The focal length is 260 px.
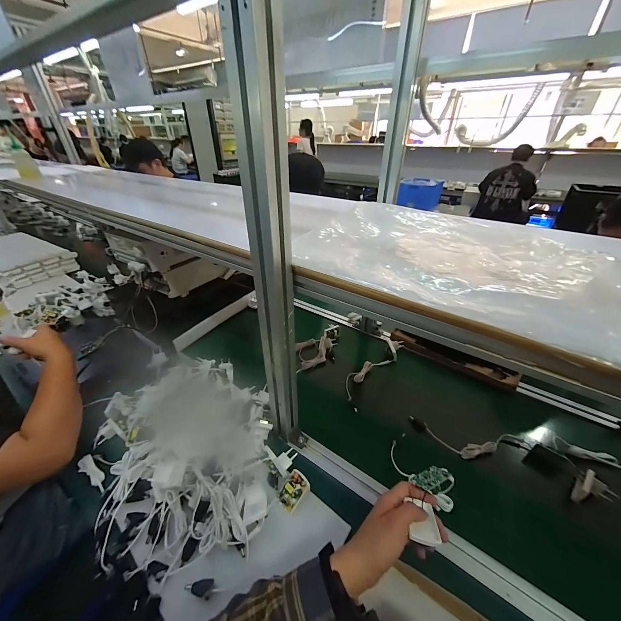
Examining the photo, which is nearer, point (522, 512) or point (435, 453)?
point (522, 512)

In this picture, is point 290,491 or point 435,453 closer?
point 290,491

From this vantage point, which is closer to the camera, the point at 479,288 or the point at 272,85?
the point at 272,85

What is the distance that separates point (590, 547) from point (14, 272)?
6.383 ft

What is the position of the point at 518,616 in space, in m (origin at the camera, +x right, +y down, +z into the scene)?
(0.298, 0.439, 0.376)

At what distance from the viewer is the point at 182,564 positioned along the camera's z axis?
1.307 ft

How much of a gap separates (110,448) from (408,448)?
907 mm

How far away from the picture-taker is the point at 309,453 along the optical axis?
0.550 metres

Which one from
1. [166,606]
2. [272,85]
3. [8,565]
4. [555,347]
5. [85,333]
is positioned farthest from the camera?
[85,333]

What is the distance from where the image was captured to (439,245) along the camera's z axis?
0.424 meters

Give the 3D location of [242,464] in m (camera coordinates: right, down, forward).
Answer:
(-0.124, 0.281, 0.478)

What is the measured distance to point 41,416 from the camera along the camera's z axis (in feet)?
1.573

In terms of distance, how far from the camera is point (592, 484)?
493 mm

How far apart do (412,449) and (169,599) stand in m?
0.816

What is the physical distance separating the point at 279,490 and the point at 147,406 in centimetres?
33.7

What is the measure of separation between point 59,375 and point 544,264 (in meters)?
0.864

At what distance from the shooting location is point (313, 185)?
1170 millimetres

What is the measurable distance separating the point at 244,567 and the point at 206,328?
0.623 m

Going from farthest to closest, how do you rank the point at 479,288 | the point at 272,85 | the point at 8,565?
the point at 8,565 > the point at 479,288 > the point at 272,85

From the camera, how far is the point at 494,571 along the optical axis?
1.353 feet

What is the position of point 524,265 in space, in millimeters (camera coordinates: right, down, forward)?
(296, -62, 363)

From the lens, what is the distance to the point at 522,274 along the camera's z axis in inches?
13.02

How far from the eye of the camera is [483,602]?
1.303 ft
